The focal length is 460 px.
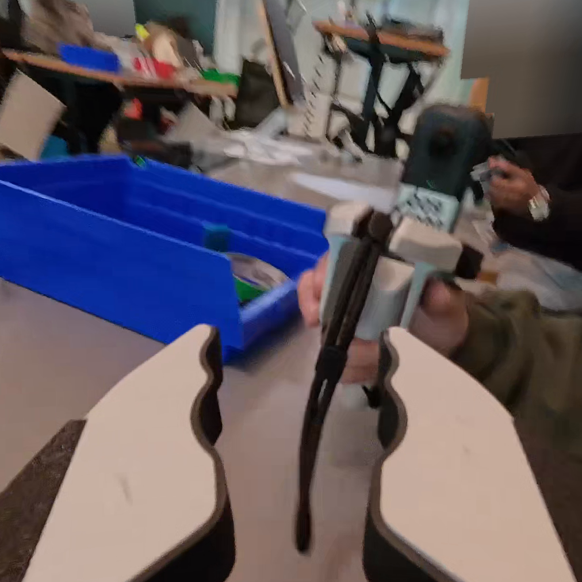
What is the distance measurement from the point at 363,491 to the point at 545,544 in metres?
0.243

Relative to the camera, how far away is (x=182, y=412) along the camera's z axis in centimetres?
9.0

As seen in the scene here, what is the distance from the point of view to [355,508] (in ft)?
0.885

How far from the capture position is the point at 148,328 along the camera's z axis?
413 millimetres

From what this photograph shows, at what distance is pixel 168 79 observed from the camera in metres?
3.892

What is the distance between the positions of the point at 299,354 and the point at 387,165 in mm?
1326

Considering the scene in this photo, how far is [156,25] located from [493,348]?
3795 millimetres

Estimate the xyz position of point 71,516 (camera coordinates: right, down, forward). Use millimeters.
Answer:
(-34, 35, 68)

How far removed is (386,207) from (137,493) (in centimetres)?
103.9

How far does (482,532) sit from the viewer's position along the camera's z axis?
0.064 metres

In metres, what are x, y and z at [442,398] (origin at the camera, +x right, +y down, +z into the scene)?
(0.032, 0.023, 0.094)

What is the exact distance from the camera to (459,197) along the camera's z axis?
0.315 metres

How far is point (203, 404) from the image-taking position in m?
0.094

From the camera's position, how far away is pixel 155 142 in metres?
0.924

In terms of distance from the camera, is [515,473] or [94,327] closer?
[515,473]

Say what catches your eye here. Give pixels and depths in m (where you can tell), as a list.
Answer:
- slim black plastic cable tie (324, 391)
- blue open plastic bin (121, 253): 0.387 m
